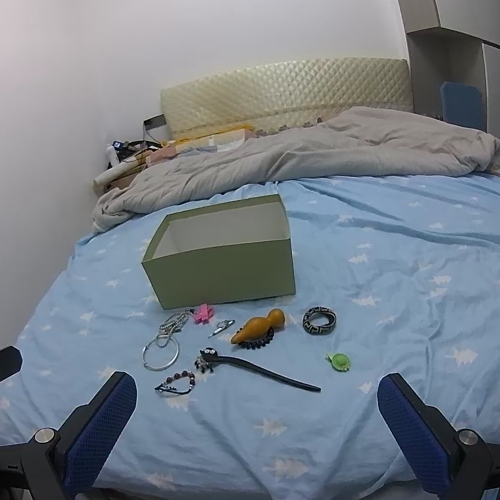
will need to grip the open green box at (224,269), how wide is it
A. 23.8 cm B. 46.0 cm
A
